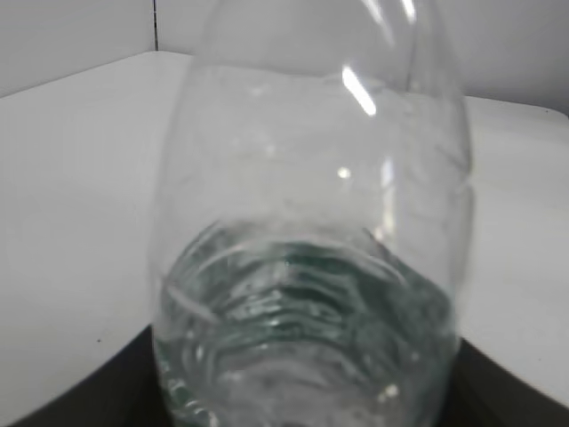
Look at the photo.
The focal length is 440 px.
Q: In this image, which is closer: point [517, 313] or point [69, 60]? Reply in plain English.
A: Point [517, 313], I think.
Q: Give me the range from the camera to point [82, 361]. Reply in plain English.
A: The depth is 17.6 cm.
Q: distance from camera to point [14, 369]? Reply in plain English.
A: It's about 17.0 cm away.
Q: Has point [60, 62] got more than 30 cm of space between it and the camera? (yes/no)
A: yes
Q: How far are point [14, 369] and point [517, 313] from each other? Reply in plain English.
A: Somewhere around 23.1 cm.
Q: How far is point [537, 244] from where the picture was taken? Reply in plain English.
A: 28.8 cm or so.
